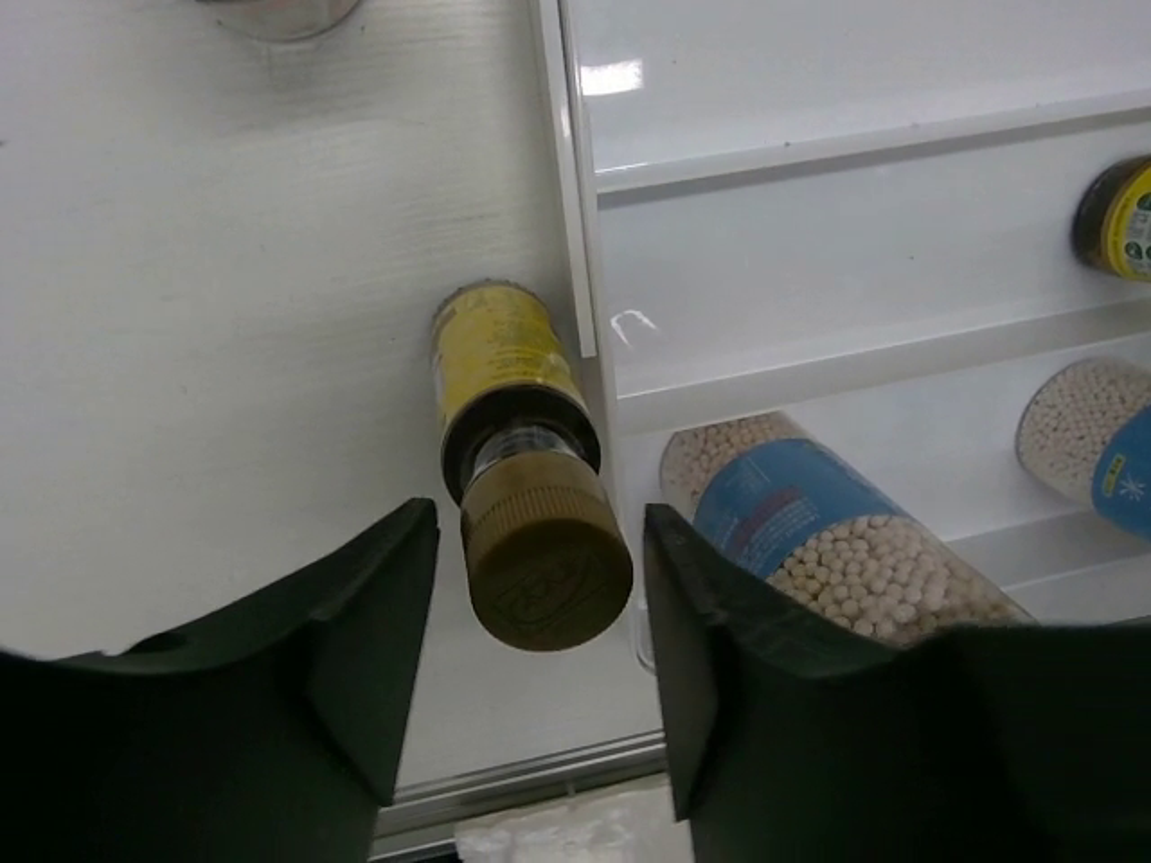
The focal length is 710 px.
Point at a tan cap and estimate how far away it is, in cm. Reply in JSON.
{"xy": [549, 561], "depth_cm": 11.5}
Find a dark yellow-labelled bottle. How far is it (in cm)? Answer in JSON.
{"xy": [1112, 216], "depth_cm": 25.0}
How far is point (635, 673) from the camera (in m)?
0.331
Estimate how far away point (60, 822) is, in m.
0.045
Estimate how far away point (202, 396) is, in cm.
24.6
